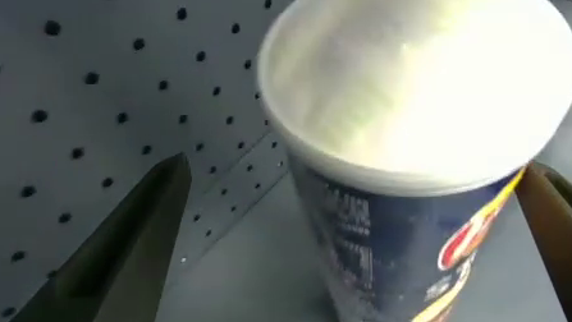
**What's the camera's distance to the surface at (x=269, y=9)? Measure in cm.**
26.0 centimeters

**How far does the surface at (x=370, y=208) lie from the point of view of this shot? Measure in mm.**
96 millimeters

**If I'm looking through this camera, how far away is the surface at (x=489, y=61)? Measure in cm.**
9.5 centimeters

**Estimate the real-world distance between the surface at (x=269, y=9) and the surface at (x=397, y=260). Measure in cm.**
19.2 centimeters

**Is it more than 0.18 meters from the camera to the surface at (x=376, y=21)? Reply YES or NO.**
NO

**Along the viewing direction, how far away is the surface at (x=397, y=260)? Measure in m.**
0.115 meters

